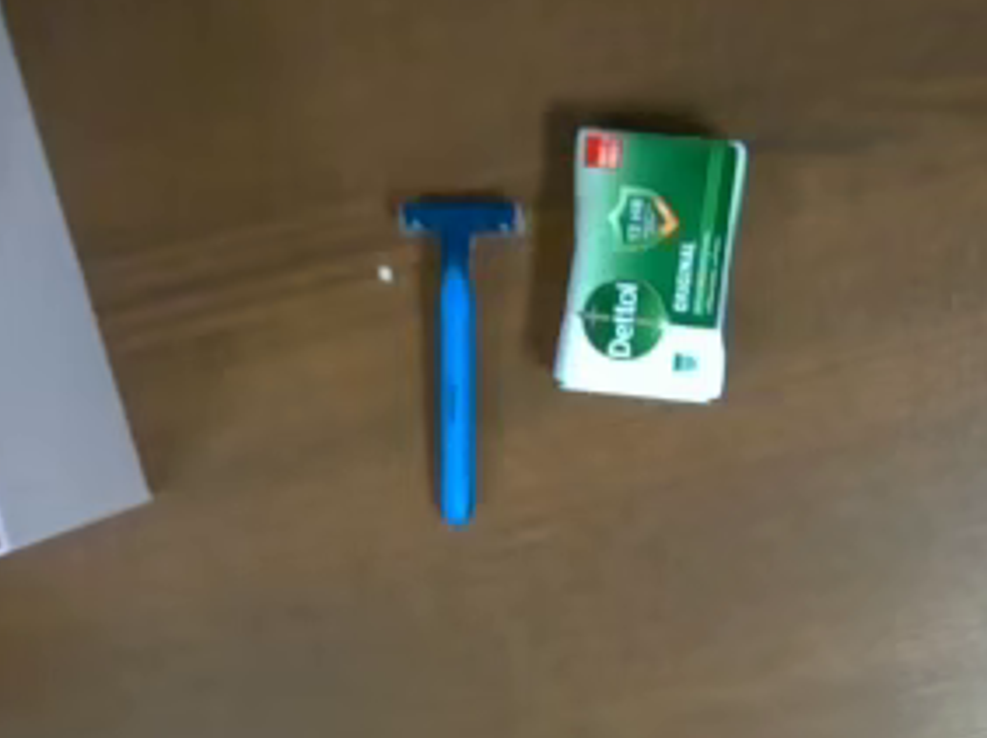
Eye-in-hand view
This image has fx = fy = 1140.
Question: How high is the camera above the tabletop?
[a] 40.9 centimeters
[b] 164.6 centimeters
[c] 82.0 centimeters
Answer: a

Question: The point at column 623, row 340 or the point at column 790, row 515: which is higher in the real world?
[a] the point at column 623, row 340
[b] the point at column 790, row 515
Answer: a

